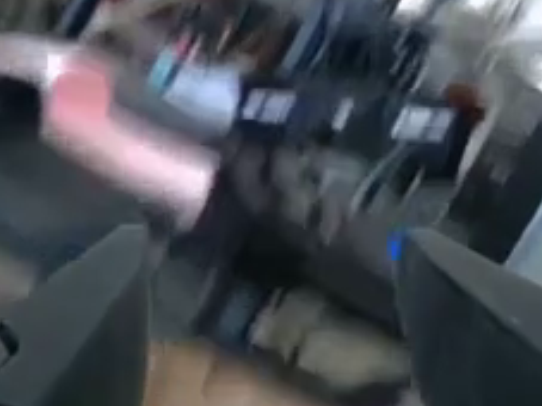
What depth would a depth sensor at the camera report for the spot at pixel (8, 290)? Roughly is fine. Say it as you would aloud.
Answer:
forty-two centimetres
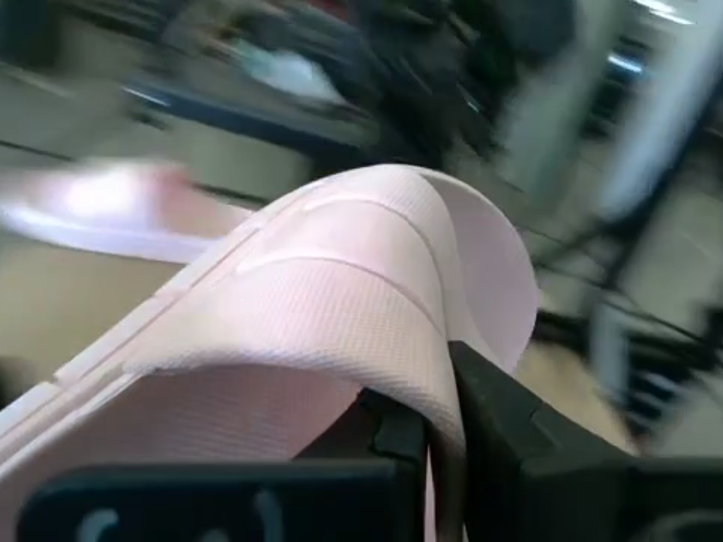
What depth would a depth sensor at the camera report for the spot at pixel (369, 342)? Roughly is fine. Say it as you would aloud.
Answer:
eight centimetres
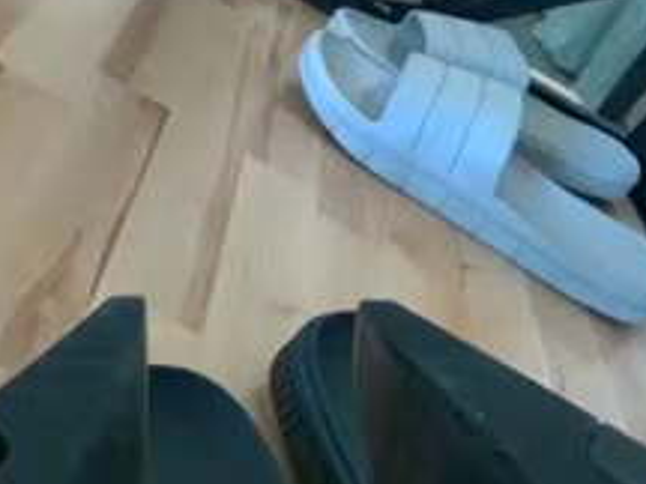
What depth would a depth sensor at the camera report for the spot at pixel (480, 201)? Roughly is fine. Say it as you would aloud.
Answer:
fifty-eight centimetres
